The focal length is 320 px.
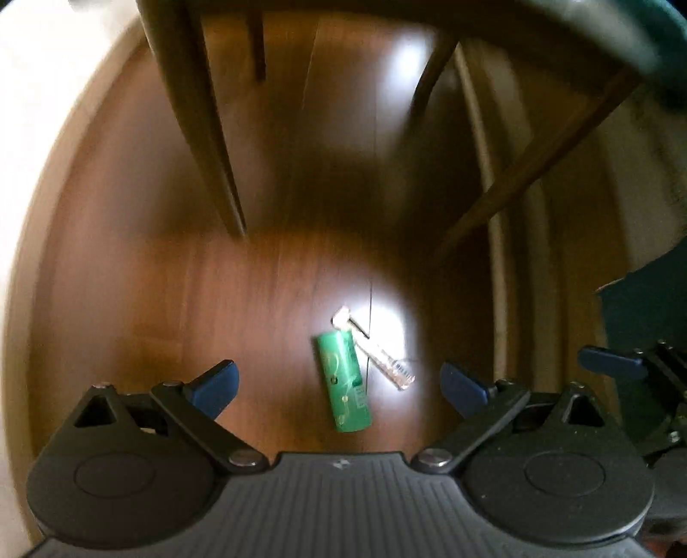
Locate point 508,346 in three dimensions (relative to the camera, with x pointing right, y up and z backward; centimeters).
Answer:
(27.3, -9.9, -46.4)

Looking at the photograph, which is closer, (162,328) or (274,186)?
(162,328)

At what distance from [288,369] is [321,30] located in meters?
0.76

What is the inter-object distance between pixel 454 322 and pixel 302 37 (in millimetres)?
703

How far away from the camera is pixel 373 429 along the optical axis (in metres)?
0.44

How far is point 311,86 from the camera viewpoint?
55.2 cm

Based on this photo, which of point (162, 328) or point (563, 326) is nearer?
point (563, 326)

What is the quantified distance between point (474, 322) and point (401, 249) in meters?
0.17

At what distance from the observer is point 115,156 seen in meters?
0.47

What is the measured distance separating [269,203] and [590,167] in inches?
18.56

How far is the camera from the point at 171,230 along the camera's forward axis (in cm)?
45.9

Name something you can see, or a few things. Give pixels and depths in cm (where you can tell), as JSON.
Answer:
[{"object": "clear plastic strip", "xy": [378, 352]}, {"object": "wooden floor", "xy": [172, 301], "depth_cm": 43.9}, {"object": "dark teal container", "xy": [644, 309]}, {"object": "small green wrapper", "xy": [345, 382], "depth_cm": 40.3}]

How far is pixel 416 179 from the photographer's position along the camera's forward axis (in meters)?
0.54

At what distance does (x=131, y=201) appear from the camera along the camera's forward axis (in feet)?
1.50

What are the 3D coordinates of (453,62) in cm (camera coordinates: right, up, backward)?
(28.6, 56.4, -63.0)

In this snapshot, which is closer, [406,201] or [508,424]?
[508,424]

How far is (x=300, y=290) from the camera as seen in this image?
1.538ft

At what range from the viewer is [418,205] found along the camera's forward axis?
52.4cm
